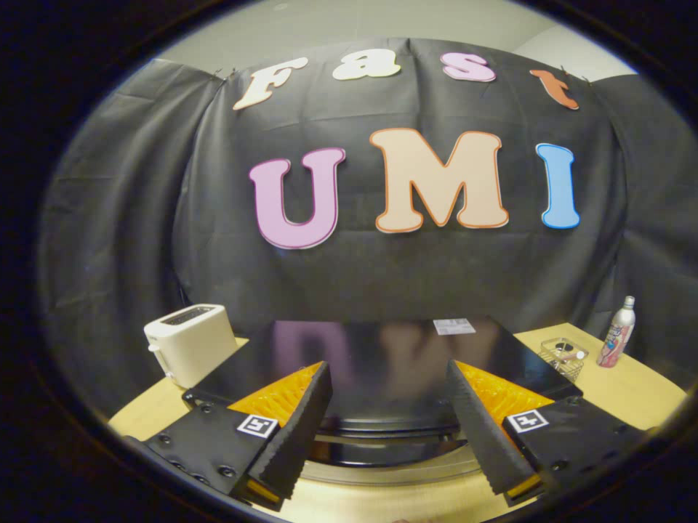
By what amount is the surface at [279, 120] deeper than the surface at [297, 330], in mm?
Approximately 309mm
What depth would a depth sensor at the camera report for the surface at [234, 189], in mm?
Approximately 671mm
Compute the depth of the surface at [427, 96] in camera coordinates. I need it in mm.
Approximately 511mm
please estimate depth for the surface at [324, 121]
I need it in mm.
Approximately 584mm
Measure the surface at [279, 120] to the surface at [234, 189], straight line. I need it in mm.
Approximately 288mm
